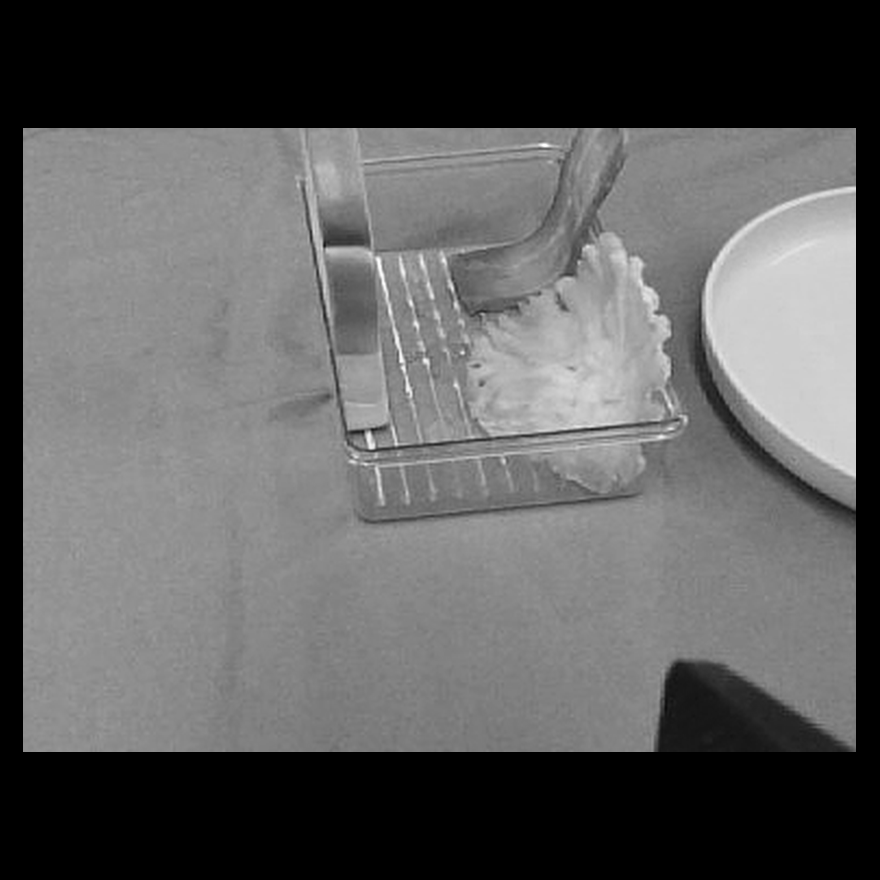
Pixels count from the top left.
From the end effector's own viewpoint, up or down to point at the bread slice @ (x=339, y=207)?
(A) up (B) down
A
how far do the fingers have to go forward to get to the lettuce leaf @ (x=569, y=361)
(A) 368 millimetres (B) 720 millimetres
A
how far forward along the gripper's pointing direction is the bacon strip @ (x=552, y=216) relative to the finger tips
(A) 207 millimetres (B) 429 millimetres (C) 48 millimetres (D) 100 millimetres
B
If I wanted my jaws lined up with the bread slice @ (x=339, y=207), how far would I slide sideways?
16 millimetres right
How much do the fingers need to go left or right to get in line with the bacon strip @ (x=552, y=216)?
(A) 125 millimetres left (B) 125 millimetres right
B
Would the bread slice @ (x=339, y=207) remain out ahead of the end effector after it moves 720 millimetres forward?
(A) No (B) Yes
A
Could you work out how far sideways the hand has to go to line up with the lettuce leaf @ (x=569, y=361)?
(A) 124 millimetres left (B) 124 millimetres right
B
